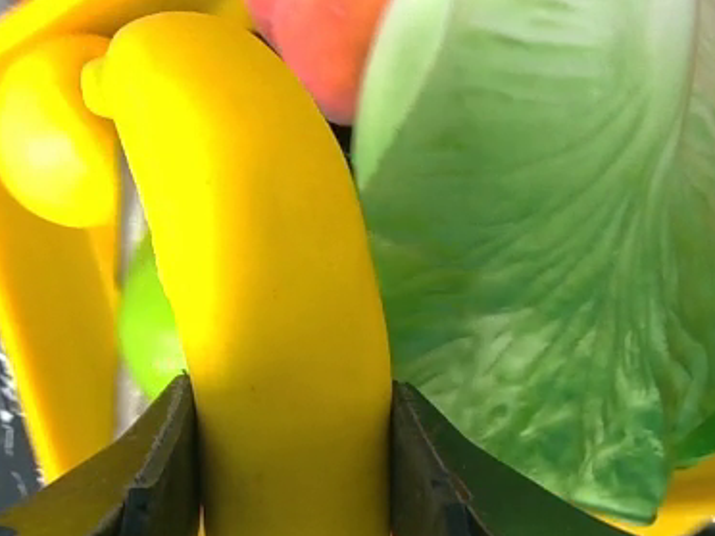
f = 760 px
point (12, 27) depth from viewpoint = 0.297 m
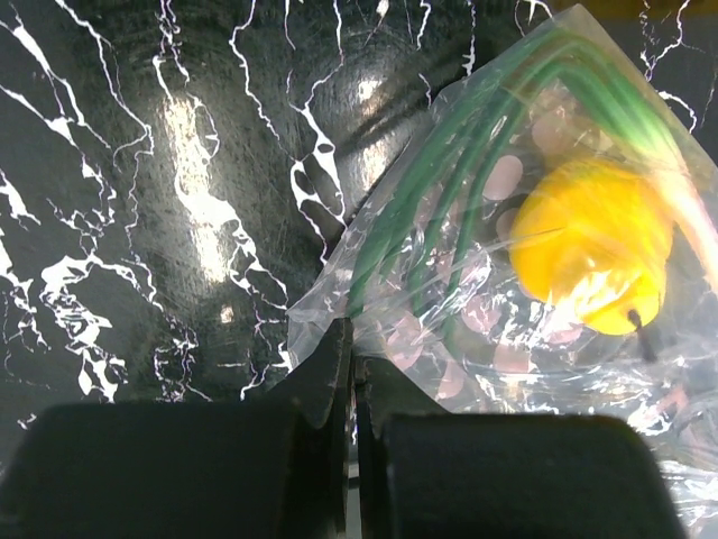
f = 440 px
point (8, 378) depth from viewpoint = 0.236 m
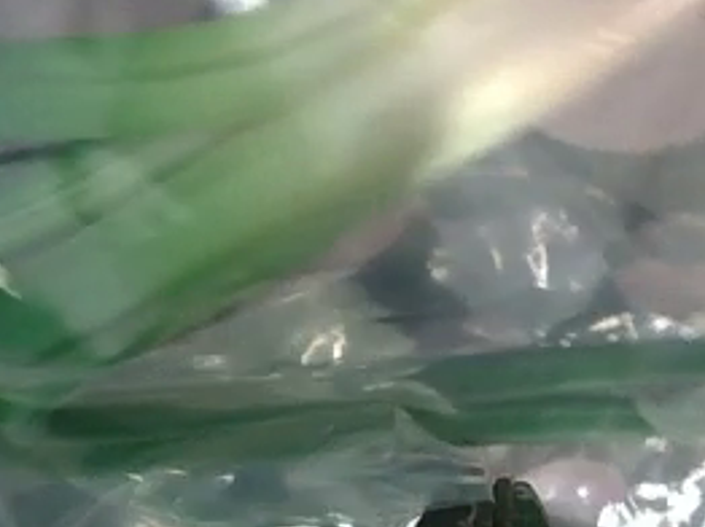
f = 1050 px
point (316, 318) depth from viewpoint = 0.133 m
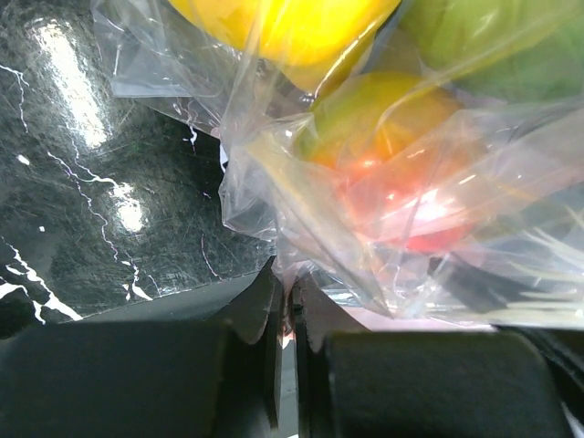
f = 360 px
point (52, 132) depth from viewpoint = 0.130 m
